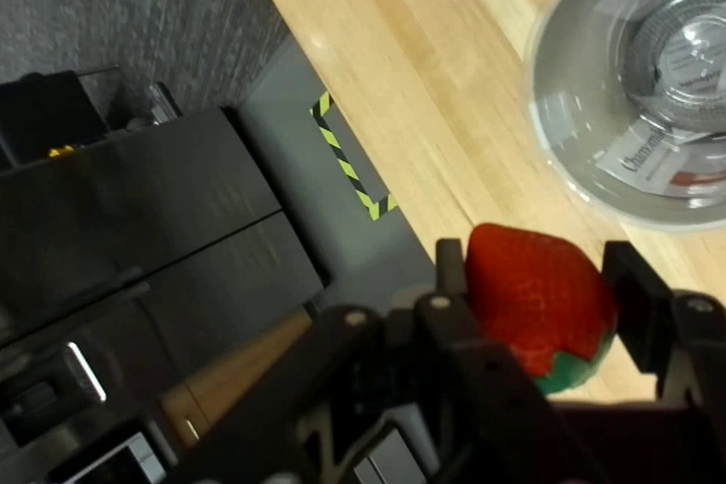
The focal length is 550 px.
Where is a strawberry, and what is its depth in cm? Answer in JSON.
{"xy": [534, 301], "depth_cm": 14.2}
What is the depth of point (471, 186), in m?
0.410
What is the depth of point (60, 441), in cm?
173.7
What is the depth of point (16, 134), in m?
2.055
